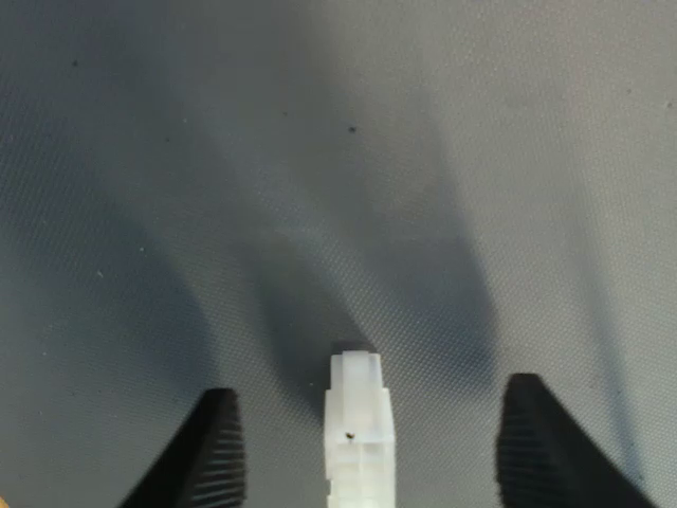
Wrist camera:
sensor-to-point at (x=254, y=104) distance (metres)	0.105
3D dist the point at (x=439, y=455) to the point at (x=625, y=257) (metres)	0.056
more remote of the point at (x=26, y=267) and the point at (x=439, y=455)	point at (x=439, y=455)
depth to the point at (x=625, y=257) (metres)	0.117
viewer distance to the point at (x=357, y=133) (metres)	0.107
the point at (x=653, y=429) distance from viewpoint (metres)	0.135
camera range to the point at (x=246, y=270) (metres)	0.118
